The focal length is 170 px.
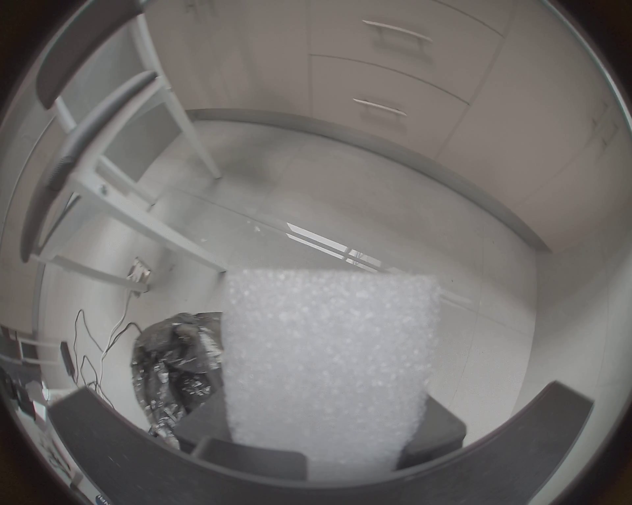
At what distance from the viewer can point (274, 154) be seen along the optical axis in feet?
1.970

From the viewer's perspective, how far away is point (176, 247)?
10.22 inches

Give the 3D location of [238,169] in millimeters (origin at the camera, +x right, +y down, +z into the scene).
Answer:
(-298, -321, 578)

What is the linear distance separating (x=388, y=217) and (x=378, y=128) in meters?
0.295

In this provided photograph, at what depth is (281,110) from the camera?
1.712 ft

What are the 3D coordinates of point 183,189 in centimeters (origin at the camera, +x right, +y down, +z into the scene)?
(-53.4, -25.7, 55.5)

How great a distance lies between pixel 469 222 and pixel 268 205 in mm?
755

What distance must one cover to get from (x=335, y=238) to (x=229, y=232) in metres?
0.330

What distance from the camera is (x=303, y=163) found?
0.584 m

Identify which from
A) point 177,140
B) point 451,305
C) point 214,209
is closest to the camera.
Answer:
point 451,305

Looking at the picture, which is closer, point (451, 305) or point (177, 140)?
point (451, 305)

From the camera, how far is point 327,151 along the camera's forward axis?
0.605 metres

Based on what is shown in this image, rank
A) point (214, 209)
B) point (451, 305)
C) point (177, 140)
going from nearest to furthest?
point (451, 305) < point (214, 209) < point (177, 140)

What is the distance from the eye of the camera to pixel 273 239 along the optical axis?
0.492 m

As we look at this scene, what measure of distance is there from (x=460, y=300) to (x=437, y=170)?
0.470m

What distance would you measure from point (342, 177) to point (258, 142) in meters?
0.397

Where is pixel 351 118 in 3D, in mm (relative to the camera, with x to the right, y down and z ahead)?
(115, -439, 461)

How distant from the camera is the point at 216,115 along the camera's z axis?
0.677 meters

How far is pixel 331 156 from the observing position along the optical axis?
59.6 centimetres

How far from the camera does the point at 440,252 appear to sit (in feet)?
1.582

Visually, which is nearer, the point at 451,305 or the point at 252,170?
the point at 451,305
